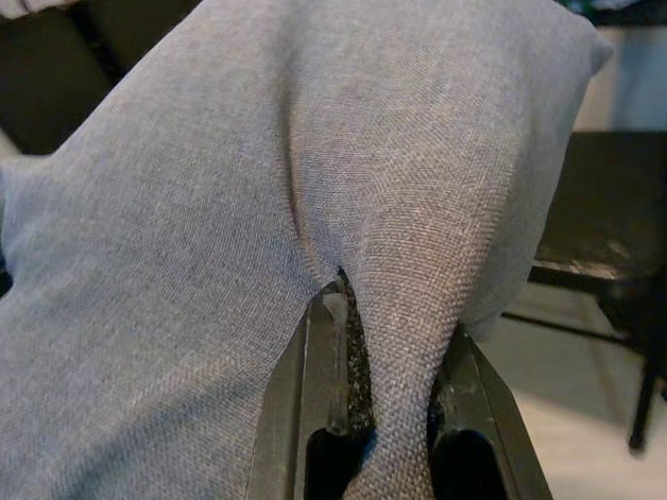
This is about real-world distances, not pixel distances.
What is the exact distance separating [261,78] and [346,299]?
83mm

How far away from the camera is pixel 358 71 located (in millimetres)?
129

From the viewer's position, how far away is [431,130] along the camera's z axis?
0.344 ft

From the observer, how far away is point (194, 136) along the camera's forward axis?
0.414 ft

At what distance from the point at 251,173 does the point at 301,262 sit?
3.0 cm

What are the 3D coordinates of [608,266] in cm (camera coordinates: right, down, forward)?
(34.2, 2.1, 53.9)

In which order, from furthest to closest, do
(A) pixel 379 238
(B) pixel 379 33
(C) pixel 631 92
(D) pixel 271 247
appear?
(C) pixel 631 92 > (B) pixel 379 33 > (D) pixel 271 247 > (A) pixel 379 238

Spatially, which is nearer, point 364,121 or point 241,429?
point 241,429

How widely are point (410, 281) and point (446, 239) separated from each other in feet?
0.038

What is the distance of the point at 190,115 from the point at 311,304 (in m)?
0.076

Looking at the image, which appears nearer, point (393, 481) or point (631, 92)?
point (393, 481)

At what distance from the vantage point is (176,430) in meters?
0.091

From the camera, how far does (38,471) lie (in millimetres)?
93

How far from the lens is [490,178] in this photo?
0.092 meters

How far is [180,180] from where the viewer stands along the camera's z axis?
0.396 feet

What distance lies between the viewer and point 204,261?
4.48 inches

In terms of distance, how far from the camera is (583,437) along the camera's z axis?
80.3 centimetres

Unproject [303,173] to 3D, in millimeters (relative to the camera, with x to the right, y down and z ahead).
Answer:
(-8, -21, 116)

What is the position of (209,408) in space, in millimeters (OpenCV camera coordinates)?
(-27, 34, 93)

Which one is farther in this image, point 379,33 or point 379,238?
point 379,33

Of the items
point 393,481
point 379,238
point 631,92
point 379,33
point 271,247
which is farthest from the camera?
point 631,92

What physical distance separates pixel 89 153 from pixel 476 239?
119mm

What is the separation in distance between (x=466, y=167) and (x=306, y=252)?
0.143ft
